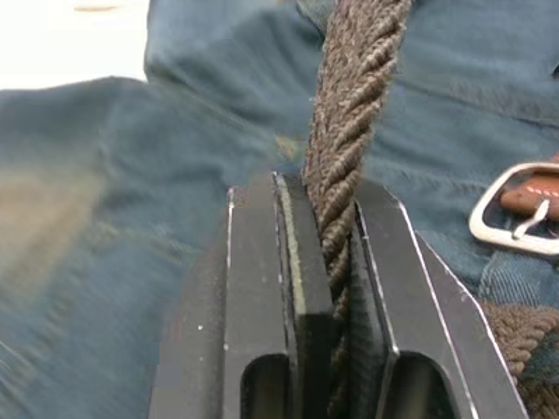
Which object lies further away from the lens, pixel (20, 187) or pixel (510, 48)? Reply in plain English.
Pixel (20, 187) is the more distant one.
If I'm looking through this camera, how far away is pixel (134, 50)? Reply in plain English.
Looks like 0.445 metres.
Tell me the distance from the viewpoint to pixel (217, 171). Reply in plain English.
Estimated at 0.297 metres.
Find the depth of pixel (133, 138). Reply in plain English.
Depth: 0.327 metres.
Depth-wise, the braided belt at (362, 59) or pixel (105, 140): which comes first? Reply in plain English.
I'd say the braided belt at (362, 59).
How far into the scene is pixel (30, 226), counting from the camera? Reply in plain English.
0.322 metres.
